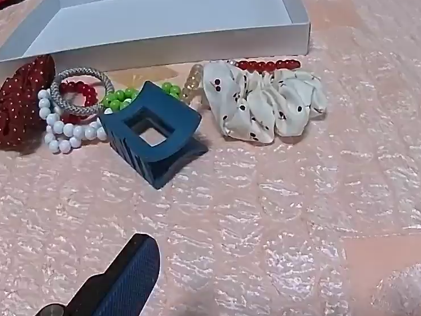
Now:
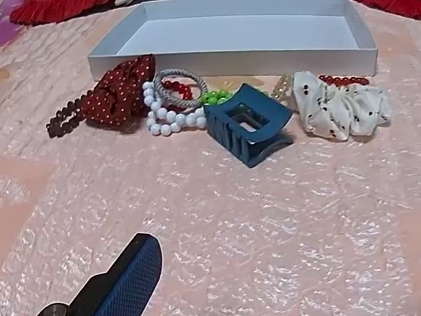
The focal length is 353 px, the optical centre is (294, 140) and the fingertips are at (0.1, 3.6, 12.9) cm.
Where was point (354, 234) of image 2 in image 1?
[283, 274]
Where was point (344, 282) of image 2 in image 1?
out of view
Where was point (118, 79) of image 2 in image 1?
[16, 89]
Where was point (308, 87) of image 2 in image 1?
[220, 82]
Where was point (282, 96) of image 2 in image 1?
[192, 93]
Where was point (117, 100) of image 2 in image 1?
[9, 118]
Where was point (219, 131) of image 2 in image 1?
[119, 146]
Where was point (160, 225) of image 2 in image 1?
[60, 274]
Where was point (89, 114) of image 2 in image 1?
out of view
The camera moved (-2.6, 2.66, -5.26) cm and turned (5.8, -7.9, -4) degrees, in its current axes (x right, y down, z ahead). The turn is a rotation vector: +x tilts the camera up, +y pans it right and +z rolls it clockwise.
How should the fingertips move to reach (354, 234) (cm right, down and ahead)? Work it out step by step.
Match in image 1: (283, 274)
Lens distortion: small
With the camera's turn undone = (283, 274) rotated by (-5.8, 7.9, 4) degrees = (321, 318)
Parallax in y = 318 − 234 = 84 px
Pixels from centre = 318 − 140 = 178 px
Depth = (focal length × move down − pixels from centre × move ahead) ÷ parallax = (353 × 2.66 − 178 × (-5.26)) ÷ 84 = (938.98 − (-936.28)) ÷ 84 = 1875.26 ÷ 84 = 22.3 cm
Right of the camera ≈ 3.9 cm
Down from the camera ≈ 6.2 cm
Offset = (right, down, depth) − fingertips = (3.9, 6.2, 22.3) − (0.1, 3.6, 12.9) = (3.8, 2.6, 9.4) cm
Between the fingers? no
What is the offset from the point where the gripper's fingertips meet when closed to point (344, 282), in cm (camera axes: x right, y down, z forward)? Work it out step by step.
Match in image 1: out of view, so can't triangulate
Estimated depth ≈ 19.1 cm
Right of the camera ≈ 2.9 cm
Down from the camera ≈ 8.2 cm
Offset = (right, down, depth) − fingertips = (2.9, 8.2, 19.1) − (0.1, 3.6, 12.9) = (2.8, 4.6, 6.2) cm
Between the fingers? no
